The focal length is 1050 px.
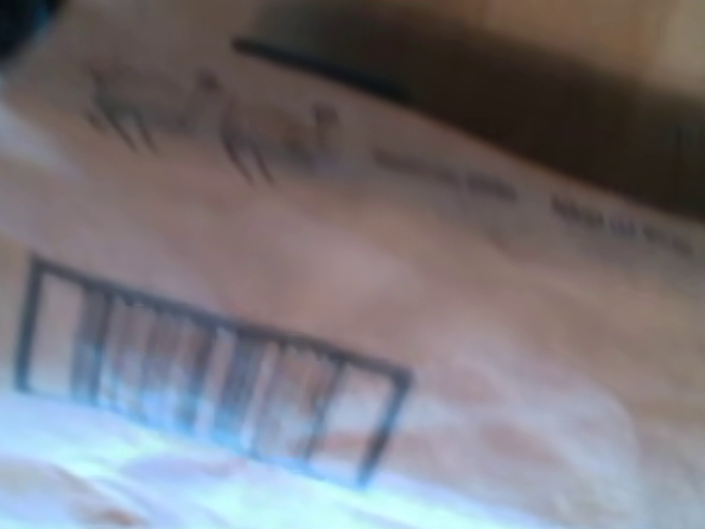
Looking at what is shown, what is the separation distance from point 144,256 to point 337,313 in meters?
0.04

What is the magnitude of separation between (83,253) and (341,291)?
49mm

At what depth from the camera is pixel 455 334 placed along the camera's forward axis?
194mm

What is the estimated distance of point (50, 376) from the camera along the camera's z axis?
21.7 centimetres

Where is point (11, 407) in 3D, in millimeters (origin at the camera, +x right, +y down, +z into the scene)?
(-75, 31, 230)

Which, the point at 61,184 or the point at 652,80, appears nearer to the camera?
the point at 61,184

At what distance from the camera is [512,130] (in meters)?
0.28

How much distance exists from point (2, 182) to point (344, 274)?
66mm

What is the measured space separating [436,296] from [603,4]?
10.3 centimetres

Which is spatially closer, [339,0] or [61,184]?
[61,184]

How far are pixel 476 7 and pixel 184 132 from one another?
101 mm

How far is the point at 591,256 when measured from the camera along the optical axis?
189mm

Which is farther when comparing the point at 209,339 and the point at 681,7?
the point at 681,7

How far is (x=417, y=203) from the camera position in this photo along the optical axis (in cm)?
18.8

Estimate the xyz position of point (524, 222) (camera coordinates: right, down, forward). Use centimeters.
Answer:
(3.1, -0.8, 18.9)

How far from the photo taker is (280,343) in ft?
0.66

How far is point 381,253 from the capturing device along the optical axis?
19.0 cm

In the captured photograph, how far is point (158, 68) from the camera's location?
0.20m

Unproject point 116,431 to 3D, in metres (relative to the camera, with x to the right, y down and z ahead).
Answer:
(-0.051, 0.036, 0.229)

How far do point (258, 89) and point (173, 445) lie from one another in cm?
7.9

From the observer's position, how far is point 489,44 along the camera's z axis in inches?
10.46
